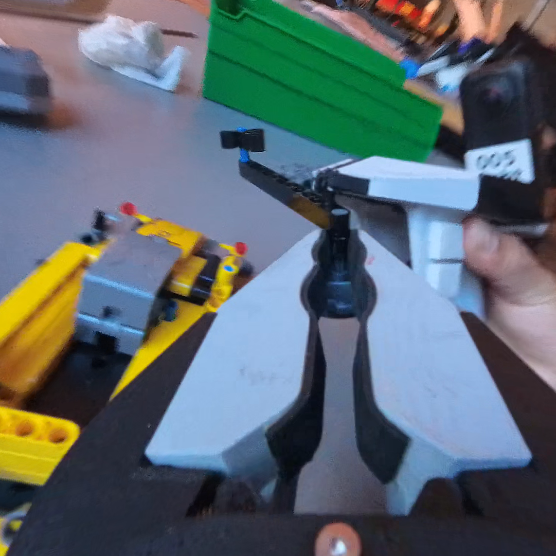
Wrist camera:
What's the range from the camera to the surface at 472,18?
approx. 109.1 in
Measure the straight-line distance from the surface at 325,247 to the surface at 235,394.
approx. 2.5 in
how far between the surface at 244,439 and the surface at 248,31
approx. 17.8 in
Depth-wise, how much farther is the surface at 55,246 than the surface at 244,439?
approx. 6.6 in
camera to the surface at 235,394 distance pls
approx. 3.0 in
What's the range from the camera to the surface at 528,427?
approx. 2.4 in
